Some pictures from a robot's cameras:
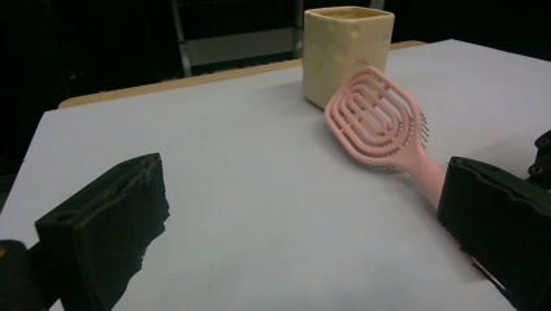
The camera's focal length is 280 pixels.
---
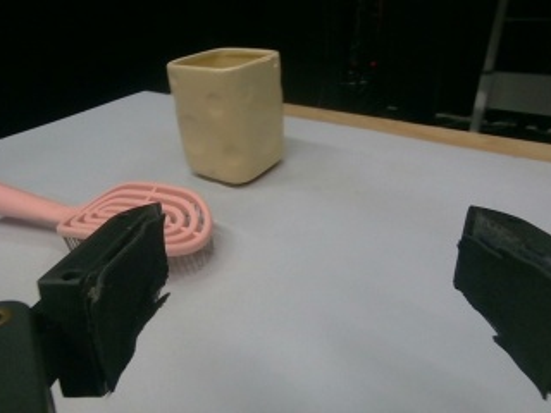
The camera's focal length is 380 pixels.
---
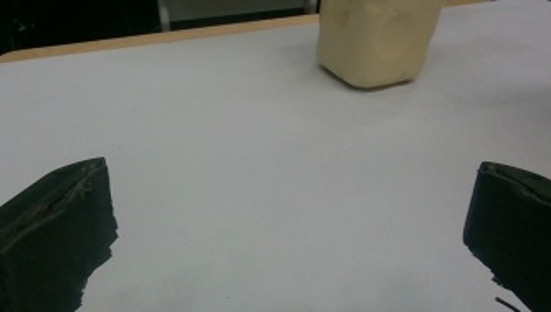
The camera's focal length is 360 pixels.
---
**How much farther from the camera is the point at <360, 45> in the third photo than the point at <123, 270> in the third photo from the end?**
233 millimeters

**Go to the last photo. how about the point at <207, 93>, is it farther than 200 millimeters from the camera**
Yes

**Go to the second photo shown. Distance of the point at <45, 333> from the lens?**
64 millimeters

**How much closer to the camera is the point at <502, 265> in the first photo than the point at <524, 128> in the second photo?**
1681 millimeters

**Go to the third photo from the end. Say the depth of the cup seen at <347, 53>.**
304 millimeters

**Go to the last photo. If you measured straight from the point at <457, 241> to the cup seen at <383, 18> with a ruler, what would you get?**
179 millimeters

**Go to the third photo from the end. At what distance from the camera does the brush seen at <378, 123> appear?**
284 millimeters

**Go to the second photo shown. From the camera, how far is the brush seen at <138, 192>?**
292 millimeters

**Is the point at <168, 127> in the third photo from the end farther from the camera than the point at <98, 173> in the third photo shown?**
Yes

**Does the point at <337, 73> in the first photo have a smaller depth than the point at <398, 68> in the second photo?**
Yes

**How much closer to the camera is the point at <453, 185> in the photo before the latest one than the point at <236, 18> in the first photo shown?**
1354 millimeters

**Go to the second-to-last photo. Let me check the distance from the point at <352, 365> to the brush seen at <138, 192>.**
200 millimeters

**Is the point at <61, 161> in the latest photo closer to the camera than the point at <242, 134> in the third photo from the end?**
Yes

